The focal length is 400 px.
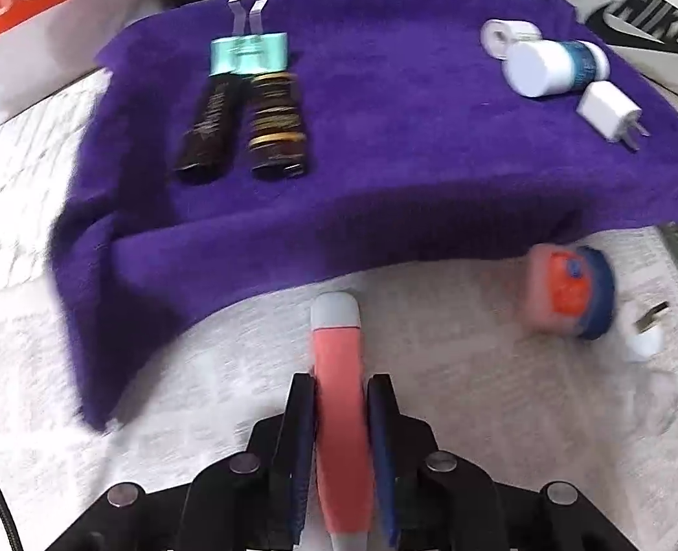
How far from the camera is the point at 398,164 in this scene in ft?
0.563

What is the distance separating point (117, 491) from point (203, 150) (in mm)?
141

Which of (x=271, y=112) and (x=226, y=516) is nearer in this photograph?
(x=226, y=516)

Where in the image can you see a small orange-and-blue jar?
(566, 289)

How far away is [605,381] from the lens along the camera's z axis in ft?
0.412

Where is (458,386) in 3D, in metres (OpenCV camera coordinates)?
(0.040, 0.038, 0.127)

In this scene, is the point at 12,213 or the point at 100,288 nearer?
the point at 100,288

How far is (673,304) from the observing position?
14.3 centimetres

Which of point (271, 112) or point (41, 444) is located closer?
point (41, 444)

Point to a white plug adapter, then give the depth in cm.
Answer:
(607, 111), 18.2 cm

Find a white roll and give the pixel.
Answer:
[500,33]

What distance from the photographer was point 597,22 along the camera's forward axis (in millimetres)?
238

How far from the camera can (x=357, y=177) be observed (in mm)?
167

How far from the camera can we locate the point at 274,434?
9.2cm

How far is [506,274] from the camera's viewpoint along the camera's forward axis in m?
0.149

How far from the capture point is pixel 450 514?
2.48 inches

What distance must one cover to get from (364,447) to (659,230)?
19.4 centimetres

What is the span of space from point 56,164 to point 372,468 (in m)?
0.230

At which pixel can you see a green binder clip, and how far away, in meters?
(249, 52), 0.202 meters

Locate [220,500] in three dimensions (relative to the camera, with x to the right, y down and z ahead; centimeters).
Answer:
(-2.3, 4.4, 6.6)

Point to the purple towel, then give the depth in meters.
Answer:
(410, 173), 0.169 meters

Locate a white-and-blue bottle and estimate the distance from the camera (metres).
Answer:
(553, 66), 0.183 metres

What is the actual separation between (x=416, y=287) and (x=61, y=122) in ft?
0.828
